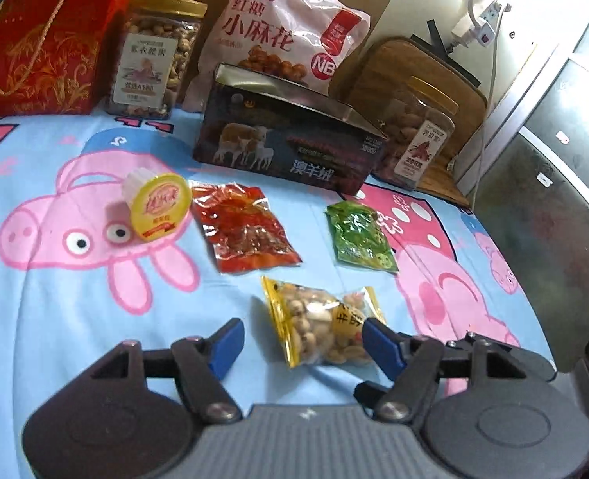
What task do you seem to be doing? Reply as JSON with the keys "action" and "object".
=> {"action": "picking up", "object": "shiny gold packet"}
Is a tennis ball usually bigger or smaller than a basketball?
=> A tennis ball is much smaller than a basketball.
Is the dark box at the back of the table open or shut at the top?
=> The dark box is open at the top.
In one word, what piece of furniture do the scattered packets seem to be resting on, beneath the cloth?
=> Table
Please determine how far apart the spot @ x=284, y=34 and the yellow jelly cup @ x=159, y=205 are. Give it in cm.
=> Approx. 29.6 centimetres.
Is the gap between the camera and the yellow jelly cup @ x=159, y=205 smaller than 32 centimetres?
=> Yep.
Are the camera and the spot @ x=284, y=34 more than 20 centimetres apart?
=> Yep.
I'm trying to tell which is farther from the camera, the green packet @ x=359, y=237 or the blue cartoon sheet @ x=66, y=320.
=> The green packet.
